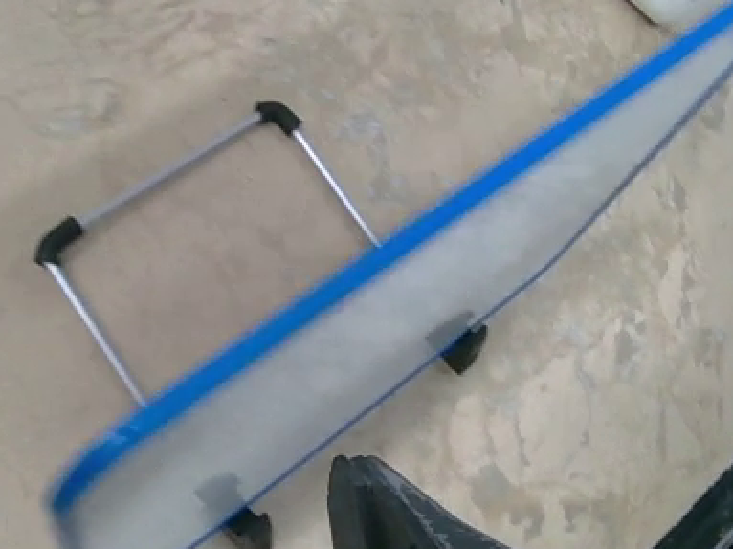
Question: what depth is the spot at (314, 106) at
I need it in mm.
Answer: 448 mm

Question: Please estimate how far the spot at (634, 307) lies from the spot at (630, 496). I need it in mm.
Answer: 110 mm

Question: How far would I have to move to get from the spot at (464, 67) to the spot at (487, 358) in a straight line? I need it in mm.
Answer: 171 mm

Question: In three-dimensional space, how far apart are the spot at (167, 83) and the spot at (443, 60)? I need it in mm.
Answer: 168 mm

